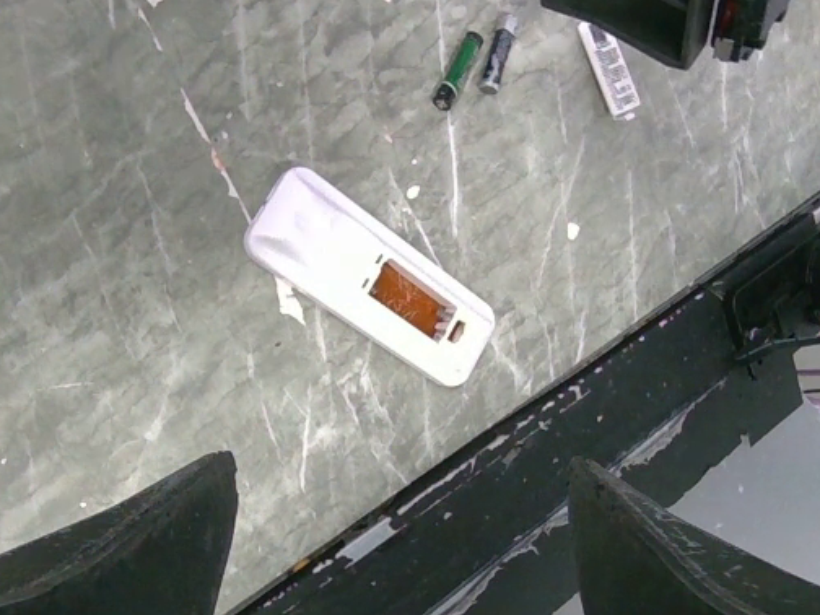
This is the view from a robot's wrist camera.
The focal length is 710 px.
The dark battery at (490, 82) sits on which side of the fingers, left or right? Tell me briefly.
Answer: Should be right.
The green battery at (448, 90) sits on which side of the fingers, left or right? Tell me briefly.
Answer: Should be right.
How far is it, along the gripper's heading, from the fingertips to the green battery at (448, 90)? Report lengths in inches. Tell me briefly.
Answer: Roughly 10.3 inches.
